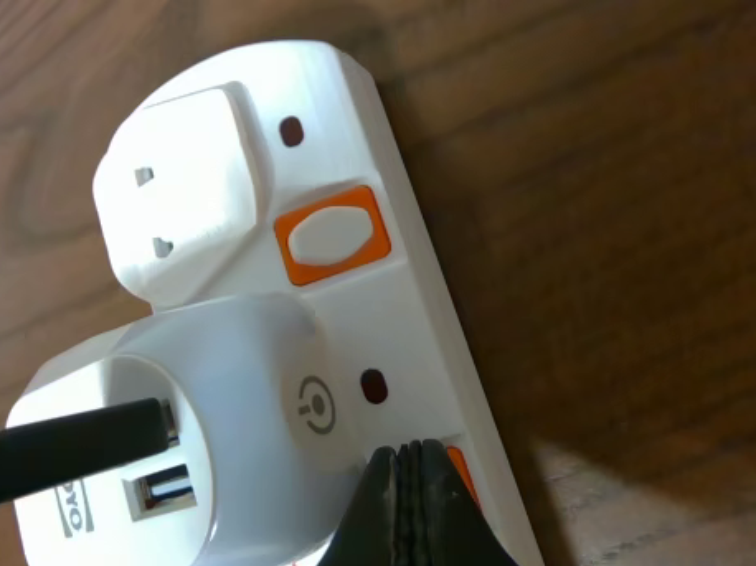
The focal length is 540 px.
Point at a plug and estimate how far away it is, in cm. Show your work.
Position in the image: (175, 183)
Opposite edges: (153, 103), (201, 284)
Size in pixels = √((201 - 153)² + (284 - 103)²) = 187 px
Real size ≈ 4.1 cm
Distance = focal length × real size / size in pixels = 540 × 4.1 / 187 = 11.8 cm
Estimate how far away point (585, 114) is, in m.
0.106
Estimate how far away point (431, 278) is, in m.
0.112
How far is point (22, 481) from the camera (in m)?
0.064
